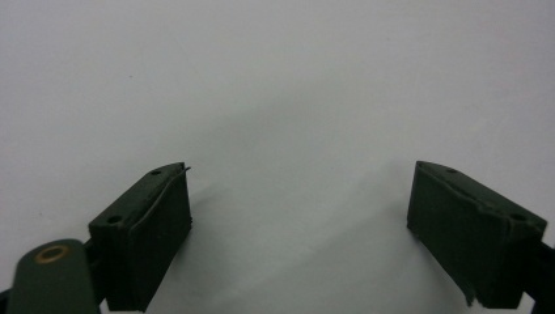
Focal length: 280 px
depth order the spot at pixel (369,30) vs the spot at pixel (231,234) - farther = spot at pixel (369,30)
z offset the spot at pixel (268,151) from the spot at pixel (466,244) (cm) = 5.0
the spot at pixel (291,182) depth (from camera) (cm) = 10.9
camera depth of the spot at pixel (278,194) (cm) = 10.6
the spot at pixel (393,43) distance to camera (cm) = 15.0
